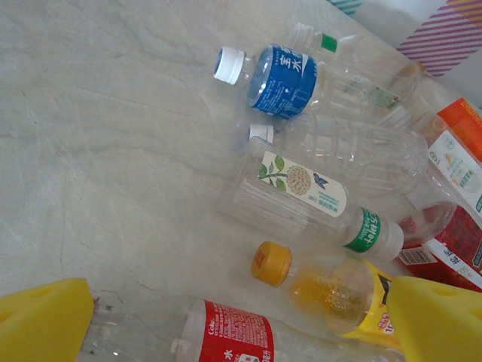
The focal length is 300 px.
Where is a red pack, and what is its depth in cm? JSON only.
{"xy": [449, 259], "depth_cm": 25.5}
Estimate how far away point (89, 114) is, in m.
0.250
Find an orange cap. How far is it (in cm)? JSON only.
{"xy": [272, 260], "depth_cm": 21.2}
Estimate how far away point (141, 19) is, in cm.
30.4
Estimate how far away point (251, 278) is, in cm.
24.9
